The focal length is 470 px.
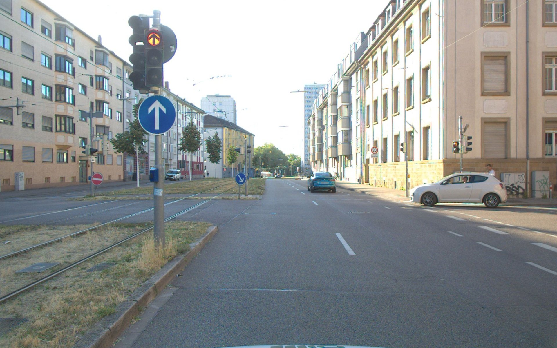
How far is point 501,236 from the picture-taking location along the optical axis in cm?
1118

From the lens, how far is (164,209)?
17.3 m

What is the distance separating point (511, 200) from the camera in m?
23.0

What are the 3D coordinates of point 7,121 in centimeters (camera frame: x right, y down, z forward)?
(-2162, -373, 3670)

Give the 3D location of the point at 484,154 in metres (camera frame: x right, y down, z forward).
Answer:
(10.92, -0.85, 25.34)

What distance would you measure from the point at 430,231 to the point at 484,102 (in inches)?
625

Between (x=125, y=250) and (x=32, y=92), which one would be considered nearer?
(x=125, y=250)

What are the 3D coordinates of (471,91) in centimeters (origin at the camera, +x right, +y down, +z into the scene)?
(1011, -407, 2516)

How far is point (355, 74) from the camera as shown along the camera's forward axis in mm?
49731

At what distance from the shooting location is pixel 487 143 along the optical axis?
25.5 metres

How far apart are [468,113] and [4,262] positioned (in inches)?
914

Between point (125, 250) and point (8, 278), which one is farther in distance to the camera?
point (125, 250)

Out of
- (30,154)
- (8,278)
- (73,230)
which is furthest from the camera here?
(30,154)

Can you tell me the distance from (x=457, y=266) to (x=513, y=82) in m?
21.0

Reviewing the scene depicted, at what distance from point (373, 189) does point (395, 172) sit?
2.10 m

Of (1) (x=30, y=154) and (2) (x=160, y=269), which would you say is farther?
(1) (x=30, y=154)

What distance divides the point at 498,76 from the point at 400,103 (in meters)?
8.38

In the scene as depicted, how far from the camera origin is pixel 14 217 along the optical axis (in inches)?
591

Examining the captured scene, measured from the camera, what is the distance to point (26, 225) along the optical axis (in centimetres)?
1248

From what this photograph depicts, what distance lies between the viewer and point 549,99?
2525cm

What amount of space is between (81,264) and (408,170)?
26.7 meters

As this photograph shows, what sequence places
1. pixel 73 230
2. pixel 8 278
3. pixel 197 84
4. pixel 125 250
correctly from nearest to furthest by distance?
pixel 8 278
pixel 125 250
pixel 73 230
pixel 197 84

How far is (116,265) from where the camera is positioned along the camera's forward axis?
7.12 m
